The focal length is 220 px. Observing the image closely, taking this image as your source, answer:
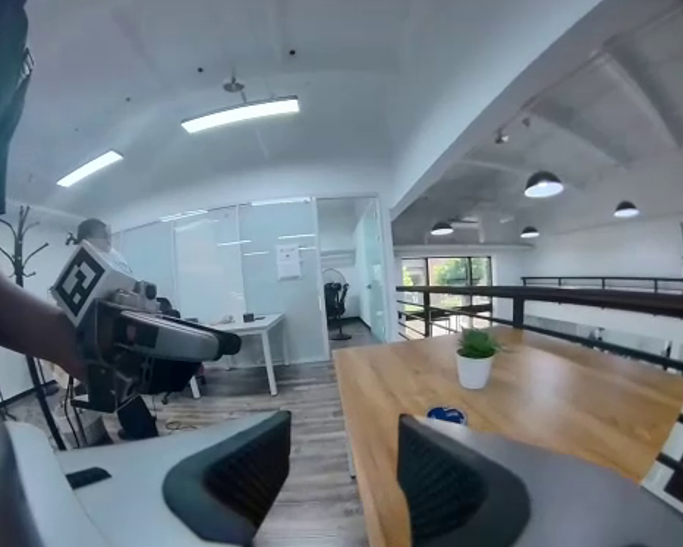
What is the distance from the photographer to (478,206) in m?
5.355

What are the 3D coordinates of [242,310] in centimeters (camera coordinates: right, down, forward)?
(-140.9, 49.4, 296.6)

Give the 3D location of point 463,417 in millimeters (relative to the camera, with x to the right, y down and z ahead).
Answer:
(244, 275, 346)

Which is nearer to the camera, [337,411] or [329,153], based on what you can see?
[337,411]

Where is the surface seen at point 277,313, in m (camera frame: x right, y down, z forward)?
(-0.900, 0.543, 3.013)

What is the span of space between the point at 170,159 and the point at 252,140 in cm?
140.5

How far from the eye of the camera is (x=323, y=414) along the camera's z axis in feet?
5.299

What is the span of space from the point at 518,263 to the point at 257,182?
735.4cm

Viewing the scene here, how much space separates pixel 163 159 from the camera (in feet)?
9.436

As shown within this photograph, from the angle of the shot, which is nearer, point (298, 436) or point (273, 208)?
point (298, 436)

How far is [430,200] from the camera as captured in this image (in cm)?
547.4

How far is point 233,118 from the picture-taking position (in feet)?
6.344

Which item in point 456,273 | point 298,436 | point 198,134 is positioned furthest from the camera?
point 456,273

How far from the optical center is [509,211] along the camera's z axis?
17.234 feet

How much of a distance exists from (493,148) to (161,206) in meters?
5.741

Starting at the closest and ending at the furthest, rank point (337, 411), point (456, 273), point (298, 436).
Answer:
point (298, 436) → point (337, 411) → point (456, 273)

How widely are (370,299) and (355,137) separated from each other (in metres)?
2.730

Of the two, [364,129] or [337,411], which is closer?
[337,411]

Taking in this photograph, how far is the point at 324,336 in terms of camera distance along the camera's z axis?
307.1 centimetres

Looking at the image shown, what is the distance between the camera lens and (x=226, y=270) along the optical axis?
2.984 metres

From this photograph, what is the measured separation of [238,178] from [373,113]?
2.111 meters

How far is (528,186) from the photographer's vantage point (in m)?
2.300

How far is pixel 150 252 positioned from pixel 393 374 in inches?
155.09
